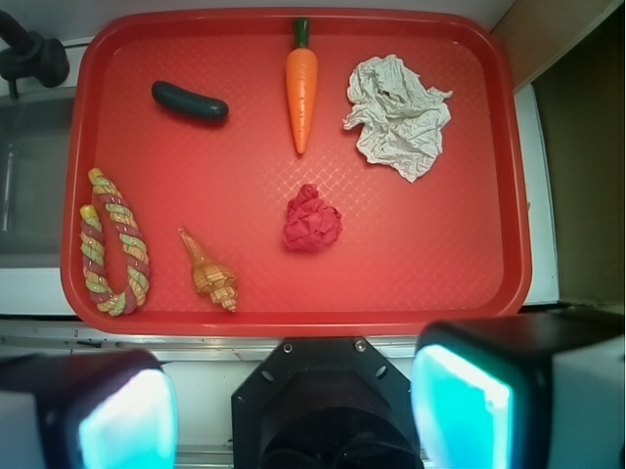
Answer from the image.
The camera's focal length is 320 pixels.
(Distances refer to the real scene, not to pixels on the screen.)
Query: Say how far the point at (546, 272) is from the point at (321, 127).
Result: ~24.3 cm
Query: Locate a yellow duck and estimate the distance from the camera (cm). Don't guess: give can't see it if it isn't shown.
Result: can't see it
Query: What's the camera depth reading for the plastic pickle? Don't guess: give can't see it if it isn't shown.
Result: ~26.7 cm
Query: I'd like the distance from the camera to the red crumpled ball. Don't guess: give can't see it if it isn't shown.
Result: ~23.7 cm
